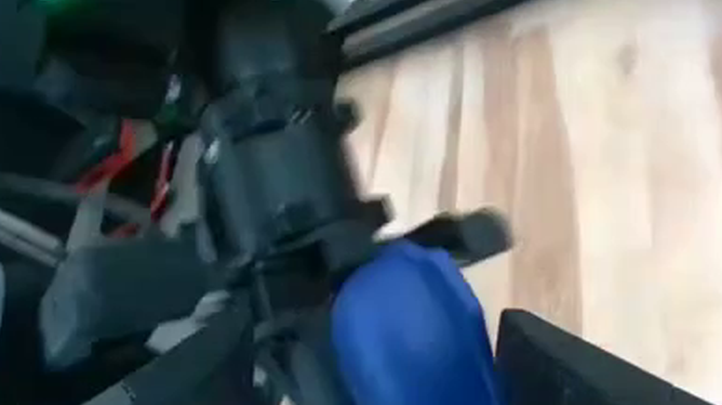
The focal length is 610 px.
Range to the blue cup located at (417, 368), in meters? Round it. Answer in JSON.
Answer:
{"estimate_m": 0.11}
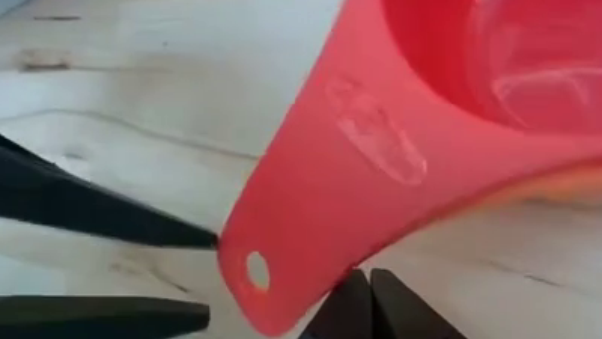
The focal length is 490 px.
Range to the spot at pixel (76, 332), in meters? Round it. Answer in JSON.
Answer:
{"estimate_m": 0.10}
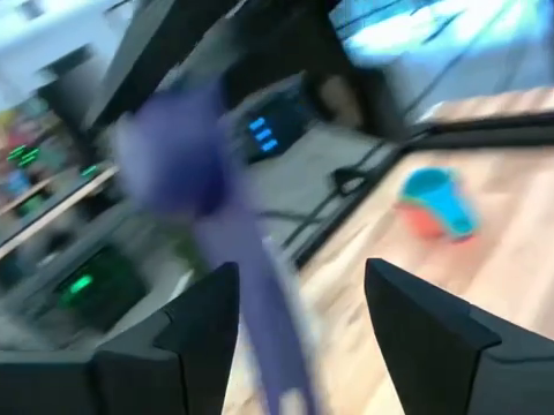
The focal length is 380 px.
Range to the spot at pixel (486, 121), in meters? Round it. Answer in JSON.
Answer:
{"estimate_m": 0.64}
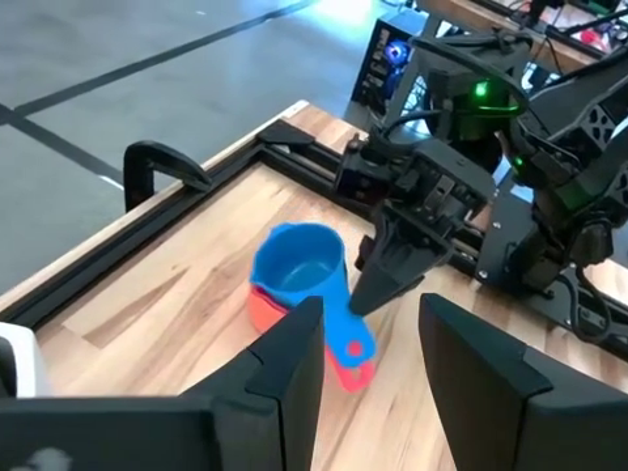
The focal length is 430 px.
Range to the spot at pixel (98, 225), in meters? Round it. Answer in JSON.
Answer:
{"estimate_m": 1.45}
